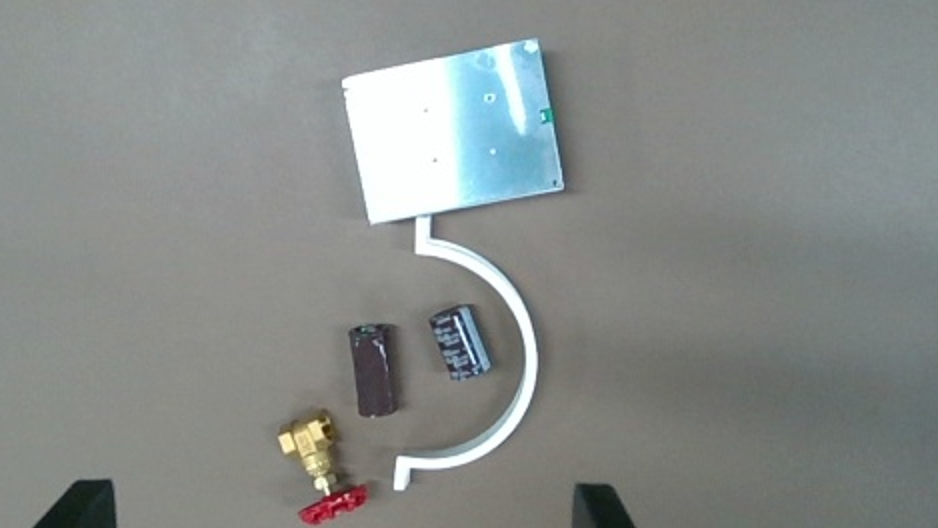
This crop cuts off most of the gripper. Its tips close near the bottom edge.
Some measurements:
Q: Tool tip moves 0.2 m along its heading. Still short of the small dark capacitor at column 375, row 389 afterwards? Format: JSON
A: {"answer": true}
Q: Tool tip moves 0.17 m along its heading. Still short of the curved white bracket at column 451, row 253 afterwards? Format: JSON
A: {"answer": true}
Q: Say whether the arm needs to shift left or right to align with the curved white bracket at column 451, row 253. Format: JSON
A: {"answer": "right"}
